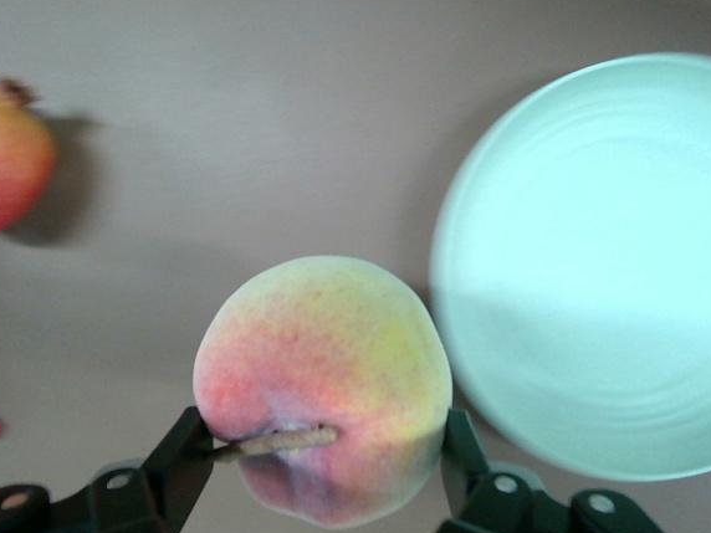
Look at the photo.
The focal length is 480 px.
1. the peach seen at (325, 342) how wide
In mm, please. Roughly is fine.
About 62 millimeters
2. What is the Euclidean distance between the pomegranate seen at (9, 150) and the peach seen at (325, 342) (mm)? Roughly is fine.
About 207 millimeters
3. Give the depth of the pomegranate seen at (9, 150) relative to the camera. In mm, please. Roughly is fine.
About 234 millimeters
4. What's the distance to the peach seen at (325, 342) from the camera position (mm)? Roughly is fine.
About 130 millimeters
